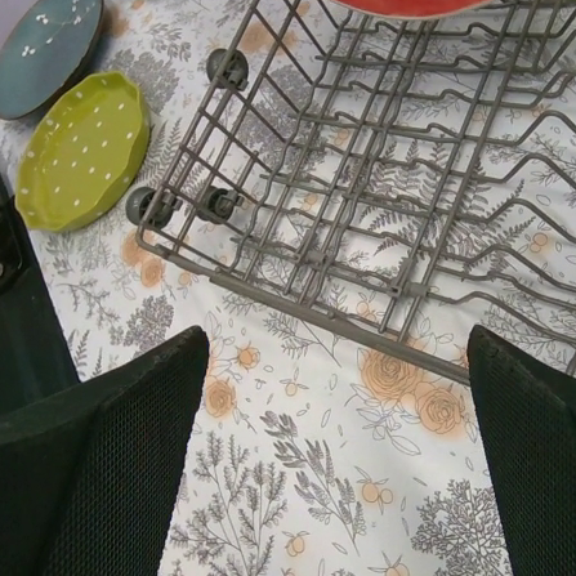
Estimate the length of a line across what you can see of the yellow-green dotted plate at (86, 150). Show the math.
Real size ≈ 18.8 cm
Opposite edges: (35, 228), (131, 83)
Size in the image = √((131 − 35)² + (228 − 83)²) = 174 px
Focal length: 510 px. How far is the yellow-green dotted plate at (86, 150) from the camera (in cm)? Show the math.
Depth = focal length × real size / size in the image = 510 × 18.8 / 174 = 55.1 cm
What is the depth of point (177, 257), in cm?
32.4
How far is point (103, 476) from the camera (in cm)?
8.5
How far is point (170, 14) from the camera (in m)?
0.59
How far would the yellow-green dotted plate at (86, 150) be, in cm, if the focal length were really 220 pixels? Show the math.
Depth = focal length × real size / size in the image = 220 × 18.8 / 174 = 23.8 cm
